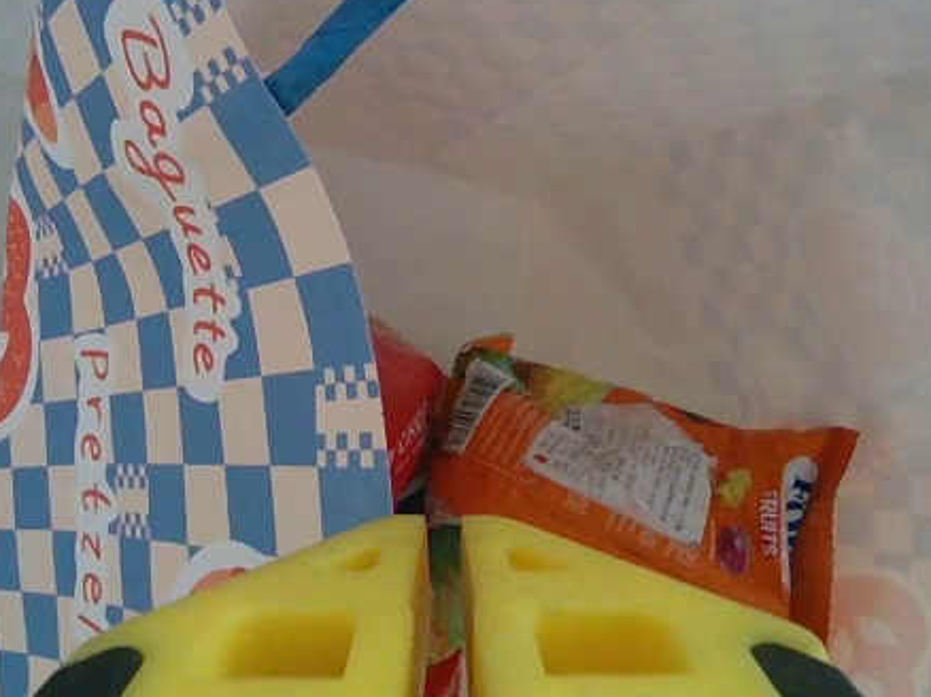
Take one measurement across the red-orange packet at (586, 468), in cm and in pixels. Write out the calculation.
True size ≈ 13.9 cm
Edges: (437, 430), (832, 532)
Size in the image = sqrt((832 - 437)^2 + (532 - 430)^2) = 408 px
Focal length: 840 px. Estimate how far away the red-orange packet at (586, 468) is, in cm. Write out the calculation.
Distance = focal length * true size / size in the image = 840 * 13.9 / 408 = 28.6 cm
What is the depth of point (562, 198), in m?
0.394
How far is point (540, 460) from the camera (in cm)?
27.8
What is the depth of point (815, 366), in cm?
30.1
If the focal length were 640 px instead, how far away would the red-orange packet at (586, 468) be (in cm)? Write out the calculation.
Distance = focal length * true size / size in the image = 640 * 13.9 / 408 = 21.8 cm
